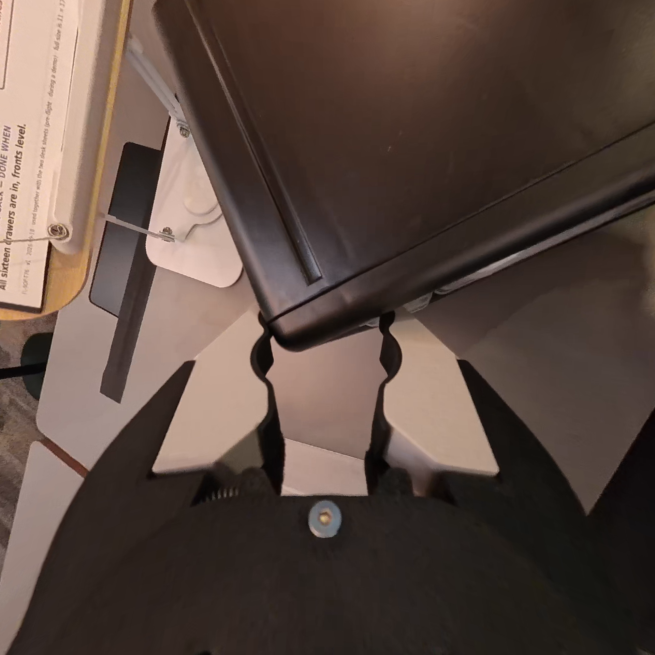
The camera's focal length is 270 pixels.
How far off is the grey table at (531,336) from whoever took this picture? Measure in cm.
Roughly 26.1 centimetres.

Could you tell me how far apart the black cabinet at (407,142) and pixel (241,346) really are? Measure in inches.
Roughly 3.5 inches.

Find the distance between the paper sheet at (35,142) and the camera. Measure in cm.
Roughly 19.1 centimetres.

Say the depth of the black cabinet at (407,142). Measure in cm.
Roughly 9.0 centimetres.

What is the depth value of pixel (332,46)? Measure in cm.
Roughly 9.7 centimetres.

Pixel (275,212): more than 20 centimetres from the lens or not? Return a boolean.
False

